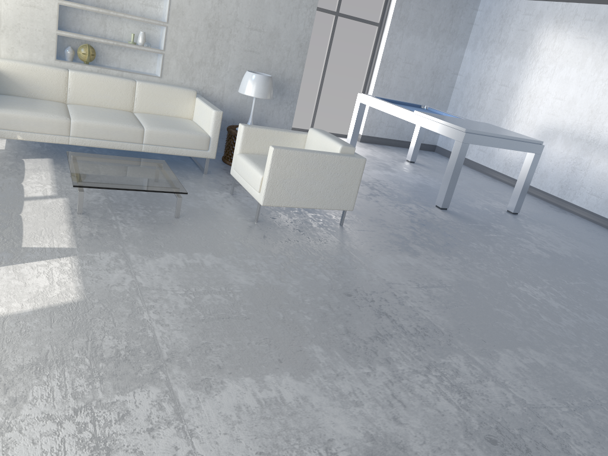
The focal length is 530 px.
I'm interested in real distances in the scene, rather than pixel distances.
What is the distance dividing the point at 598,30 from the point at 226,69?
468 centimetres

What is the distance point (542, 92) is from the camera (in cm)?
722

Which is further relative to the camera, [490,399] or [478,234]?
[478,234]

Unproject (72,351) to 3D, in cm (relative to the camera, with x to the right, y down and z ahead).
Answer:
(-93, 49, 211)

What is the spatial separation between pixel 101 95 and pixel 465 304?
3.57 m

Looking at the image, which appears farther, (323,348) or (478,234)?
(478,234)

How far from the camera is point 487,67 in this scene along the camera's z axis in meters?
8.09

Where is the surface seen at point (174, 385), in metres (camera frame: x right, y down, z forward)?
(-0.50, 0.61, 2.06)

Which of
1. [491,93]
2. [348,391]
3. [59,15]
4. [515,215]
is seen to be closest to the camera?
[348,391]

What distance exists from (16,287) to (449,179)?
4137mm

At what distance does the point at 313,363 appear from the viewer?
2.40 m

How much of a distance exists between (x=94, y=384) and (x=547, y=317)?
2.82 meters

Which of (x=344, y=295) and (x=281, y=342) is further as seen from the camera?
(x=344, y=295)

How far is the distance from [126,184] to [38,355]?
1.68 metres

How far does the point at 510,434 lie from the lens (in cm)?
223

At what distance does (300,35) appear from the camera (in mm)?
5541

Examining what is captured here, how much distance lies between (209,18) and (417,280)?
3.29 m

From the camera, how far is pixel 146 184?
3624 mm

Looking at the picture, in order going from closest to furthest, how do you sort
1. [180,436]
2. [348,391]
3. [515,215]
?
1. [180,436]
2. [348,391]
3. [515,215]

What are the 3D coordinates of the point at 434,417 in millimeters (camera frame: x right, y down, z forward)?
(550, 800, 2221)

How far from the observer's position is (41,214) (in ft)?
10.7

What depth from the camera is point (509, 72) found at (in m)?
7.73

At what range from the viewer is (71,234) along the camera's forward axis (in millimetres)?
3084
